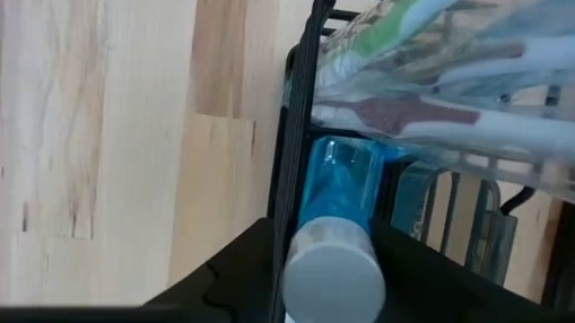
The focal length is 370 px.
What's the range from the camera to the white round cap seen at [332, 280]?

2.9 inches

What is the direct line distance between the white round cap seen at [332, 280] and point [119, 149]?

6.5 inches

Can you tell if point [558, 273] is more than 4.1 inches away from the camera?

yep

